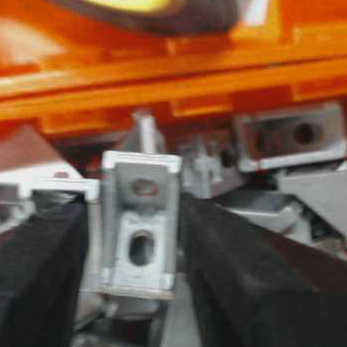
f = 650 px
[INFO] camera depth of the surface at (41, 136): 7.6in
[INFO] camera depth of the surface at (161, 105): 7.3in
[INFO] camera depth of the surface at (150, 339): 7.8in
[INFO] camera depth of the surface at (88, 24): 9.4in
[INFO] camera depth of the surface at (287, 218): 8.4in
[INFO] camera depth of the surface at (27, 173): 7.5in
